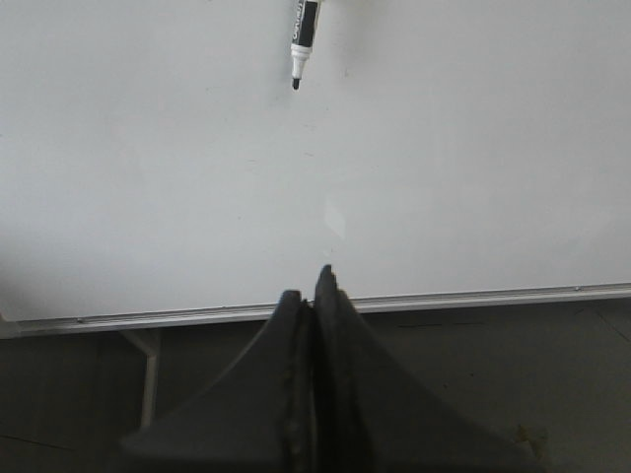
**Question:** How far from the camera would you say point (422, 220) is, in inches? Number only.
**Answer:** 16.9

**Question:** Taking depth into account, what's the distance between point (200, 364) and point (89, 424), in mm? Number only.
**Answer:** 276

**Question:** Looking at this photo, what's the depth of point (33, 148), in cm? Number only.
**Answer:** 37.0

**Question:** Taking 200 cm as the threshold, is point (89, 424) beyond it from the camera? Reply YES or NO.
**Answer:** NO

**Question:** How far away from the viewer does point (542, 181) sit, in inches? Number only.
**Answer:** 16.4

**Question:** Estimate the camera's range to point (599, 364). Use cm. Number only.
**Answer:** 111.5

